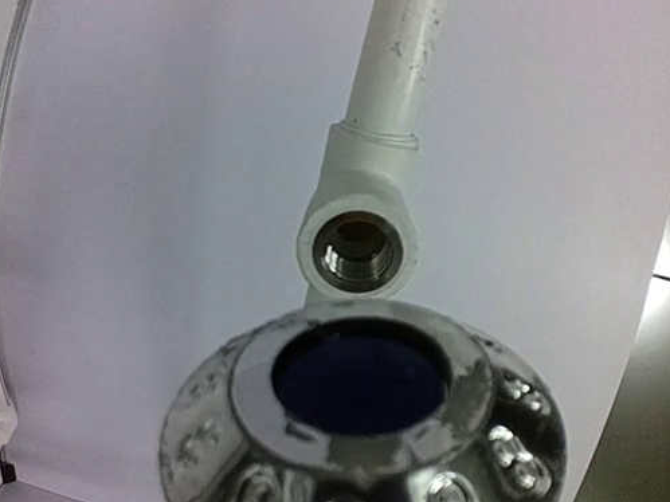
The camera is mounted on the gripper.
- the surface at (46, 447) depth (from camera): 54.7 centimeters
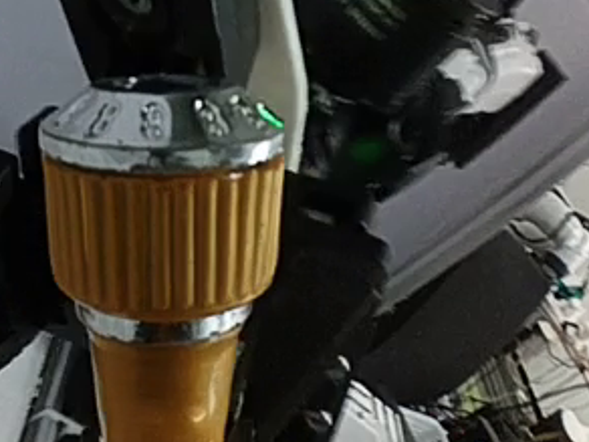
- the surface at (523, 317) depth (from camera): 168.3 centimeters
